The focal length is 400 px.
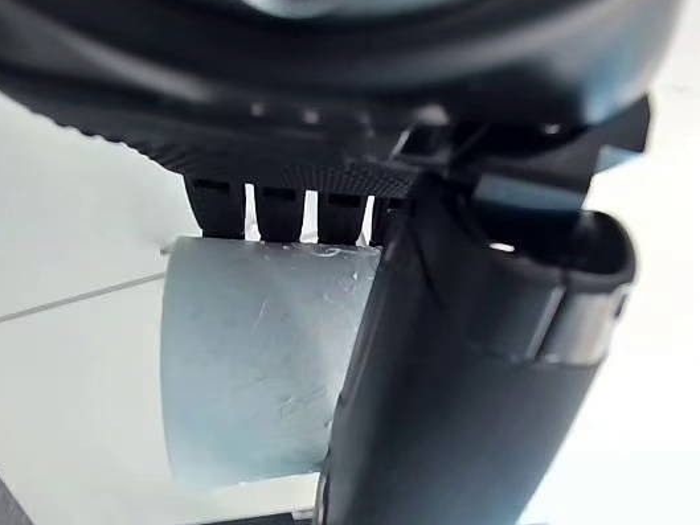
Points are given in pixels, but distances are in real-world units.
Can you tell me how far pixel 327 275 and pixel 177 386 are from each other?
0.148 feet

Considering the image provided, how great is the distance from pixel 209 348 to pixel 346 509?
48 millimetres

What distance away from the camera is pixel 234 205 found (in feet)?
0.381

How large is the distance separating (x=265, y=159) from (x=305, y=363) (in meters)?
0.049

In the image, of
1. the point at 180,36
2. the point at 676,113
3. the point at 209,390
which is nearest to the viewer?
the point at 180,36

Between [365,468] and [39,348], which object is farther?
[39,348]

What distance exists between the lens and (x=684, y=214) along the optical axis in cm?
54.7

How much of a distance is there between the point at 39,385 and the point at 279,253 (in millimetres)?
688

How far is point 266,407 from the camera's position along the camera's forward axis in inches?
3.62

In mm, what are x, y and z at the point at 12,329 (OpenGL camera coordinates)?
(-484, -97, -572)

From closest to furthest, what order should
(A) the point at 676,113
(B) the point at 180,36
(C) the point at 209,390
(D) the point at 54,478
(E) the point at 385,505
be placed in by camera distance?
1. (B) the point at 180,36
2. (E) the point at 385,505
3. (C) the point at 209,390
4. (A) the point at 676,113
5. (D) the point at 54,478

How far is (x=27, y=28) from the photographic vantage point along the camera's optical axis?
43 mm

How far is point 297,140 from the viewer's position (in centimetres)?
5.4

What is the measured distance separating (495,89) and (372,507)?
6.5cm

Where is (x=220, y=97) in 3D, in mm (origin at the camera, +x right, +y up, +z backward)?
(-15, 19, -48)

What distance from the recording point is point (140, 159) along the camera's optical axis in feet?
1.529

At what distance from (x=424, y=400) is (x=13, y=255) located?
660mm

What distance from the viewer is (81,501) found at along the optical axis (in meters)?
0.671

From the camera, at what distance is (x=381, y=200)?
109 mm

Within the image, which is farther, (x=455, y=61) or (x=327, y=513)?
(x=327, y=513)

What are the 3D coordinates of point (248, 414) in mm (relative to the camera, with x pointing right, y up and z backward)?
(-24, -36, -92)

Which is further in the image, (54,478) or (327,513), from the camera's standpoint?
(54,478)

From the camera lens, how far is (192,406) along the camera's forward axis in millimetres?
93
